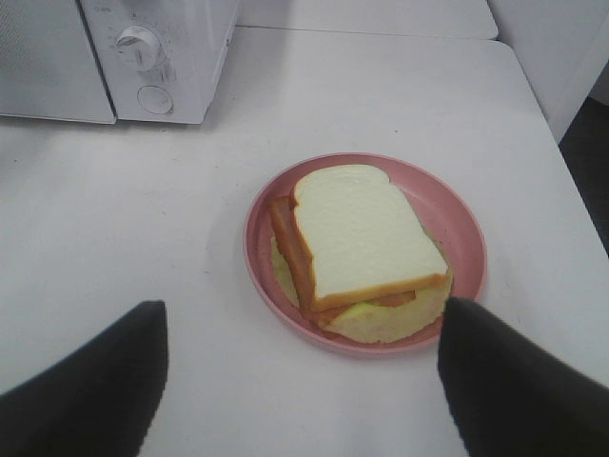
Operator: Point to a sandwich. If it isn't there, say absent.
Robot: (357, 238)
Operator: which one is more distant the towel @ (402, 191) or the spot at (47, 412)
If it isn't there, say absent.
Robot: absent
